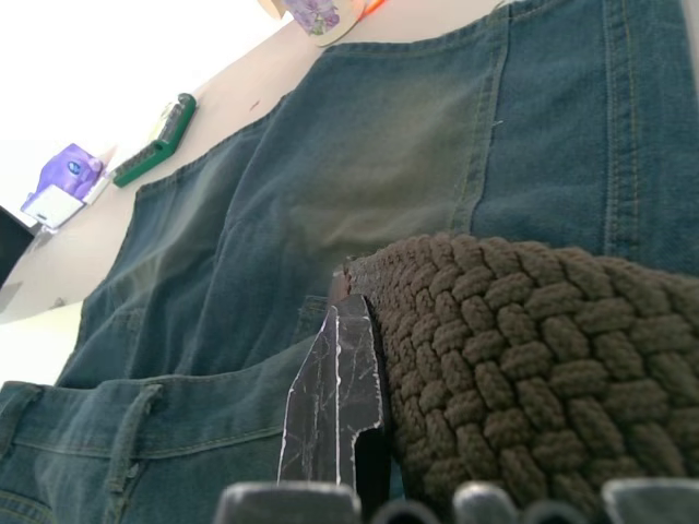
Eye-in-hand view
### Point (199,90) and point (575,234): which one is nearer to the camera?
It's point (575,234).

### Point (475,245) and point (673,47): which one is nearer to the camera?
It's point (475,245).

### Point (448,263) and point (184,19): which one is nearer to the camera?
It's point (448,263).

